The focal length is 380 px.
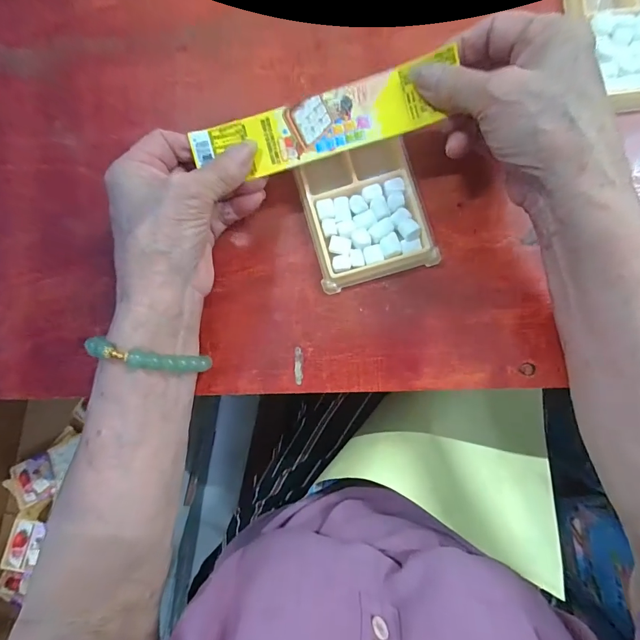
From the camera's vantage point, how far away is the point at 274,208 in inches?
10.57

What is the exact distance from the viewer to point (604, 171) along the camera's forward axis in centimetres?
17.1

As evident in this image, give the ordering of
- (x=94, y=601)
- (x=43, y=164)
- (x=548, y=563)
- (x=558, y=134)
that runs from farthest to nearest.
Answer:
(x=548, y=563)
(x=43, y=164)
(x=94, y=601)
(x=558, y=134)

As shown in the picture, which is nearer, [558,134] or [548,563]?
[558,134]

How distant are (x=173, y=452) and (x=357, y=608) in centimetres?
15.1

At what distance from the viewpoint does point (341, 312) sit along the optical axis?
26.3cm

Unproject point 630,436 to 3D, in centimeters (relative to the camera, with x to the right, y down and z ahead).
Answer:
(16.0, 6.0, 19.6)

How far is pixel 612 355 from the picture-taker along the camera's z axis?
0.638 feet

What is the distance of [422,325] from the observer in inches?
10.06

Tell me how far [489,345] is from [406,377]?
0.059m

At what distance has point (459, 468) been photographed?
34.4 cm

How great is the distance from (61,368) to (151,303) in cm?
14.9

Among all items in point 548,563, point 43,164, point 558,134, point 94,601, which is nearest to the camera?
point 558,134

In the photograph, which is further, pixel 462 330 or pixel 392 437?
pixel 392 437

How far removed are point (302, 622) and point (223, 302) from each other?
0.650ft

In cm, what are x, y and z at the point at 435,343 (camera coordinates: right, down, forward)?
(7.7, 1.6, 25.3)

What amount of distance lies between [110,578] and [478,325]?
0.888 ft

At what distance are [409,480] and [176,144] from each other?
11.95 inches

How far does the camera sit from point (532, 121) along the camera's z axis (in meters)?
0.177

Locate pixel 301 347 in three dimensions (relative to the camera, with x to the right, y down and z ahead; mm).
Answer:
(-13, 19, 263)

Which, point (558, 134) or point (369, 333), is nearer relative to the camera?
point (558, 134)

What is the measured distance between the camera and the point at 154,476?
0.228m

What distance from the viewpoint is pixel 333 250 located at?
0.259 metres
